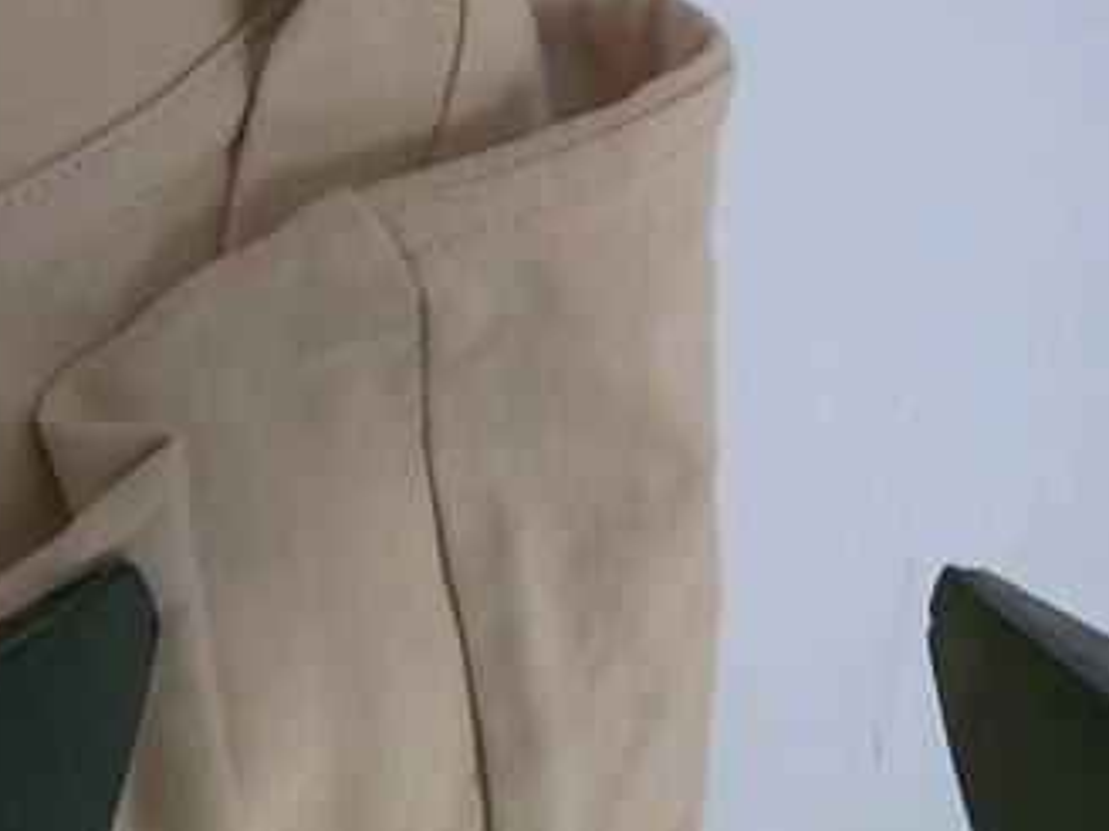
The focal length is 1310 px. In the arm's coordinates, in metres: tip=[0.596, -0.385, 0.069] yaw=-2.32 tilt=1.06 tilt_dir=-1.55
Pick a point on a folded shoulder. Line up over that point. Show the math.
Folded shoulder: pixel (339, 727)
Where the gripper would land: (321, 566)
Offset right in the picture: about 0.003 m
Offset up in the picture: about -0.023 m
Picture right, in the arm's axes = (cos(yaw), sin(yaw)) = (cos(-2.32), sin(-2.32)) = (-0.681, -0.732)
Picture up, in the arm's axes = (-sin(yaw), cos(yaw)) = (0.732, -0.681)
Move = offset right * picture right + offset up * picture up = 0.003 * (-0.681, -0.732) + (-0.023) * (0.732, -0.681) = (-0.019, 0.013) m
Goal = tip + move = (0.596, -0.385) + (-0.019, 0.013) = (0.577, -0.372) m
Length of the move = sqrt((-0.019)^2 + 0.013^2) = 0.023 m
Lined up before moving (within 0.02 m)? 0.023 >= 0.02, so no
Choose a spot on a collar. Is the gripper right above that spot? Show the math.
Collar: pixel (576, 170)
Where the gripper would land: (321, 566)
Offset right in the picture: about 0.035 m
Offset up in the picture: about 0.049 m
Picture right, in the arm's axes = (cos(yaw), sin(yaw)) = (cos(-2.32), sin(-2.32)) = (-0.681, -0.732)
Picture up, in the arm's axes = (-sin(yaw), cos(yaw)) = (0.732, -0.681)
Move = offset right * picture right + offset up * picture up = 0.035 * (-0.681, -0.732) + 0.049 * (0.732, -0.681) = (0.012, -0.059) m
Goal = tip + move = (0.596, -0.385) + (0.012, -0.059) = (0.608, -0.444) m
Length of the move = sqrt(0.012^2 + (-0.059)^2) = 0.060 m
Lined up (within 0.02 m)? 0.060 >= 0.02, so no
